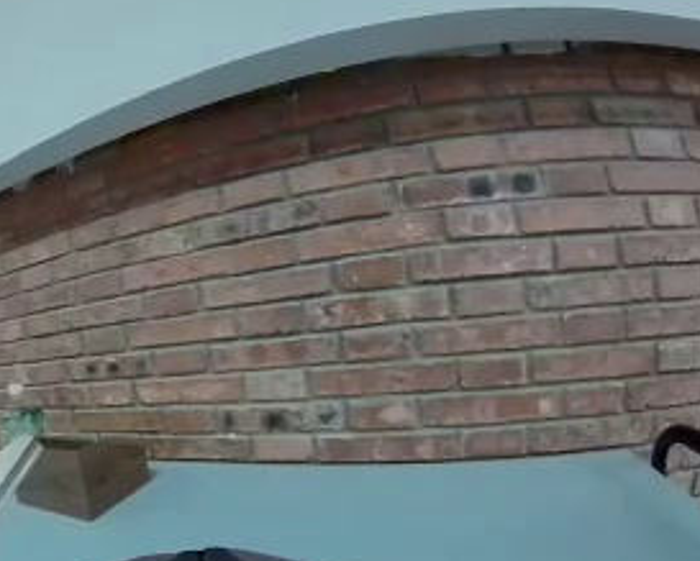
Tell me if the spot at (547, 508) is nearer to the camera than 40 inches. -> Yes
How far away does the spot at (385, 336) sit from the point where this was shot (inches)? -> Around 25.4 inches
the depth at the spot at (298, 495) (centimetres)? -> Around 51.9 centimetres
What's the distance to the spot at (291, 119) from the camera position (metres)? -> Around 0.679 metres
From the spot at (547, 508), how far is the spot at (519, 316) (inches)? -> Around 11.3 inches
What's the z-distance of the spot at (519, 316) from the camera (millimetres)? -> Around 642 millimetres
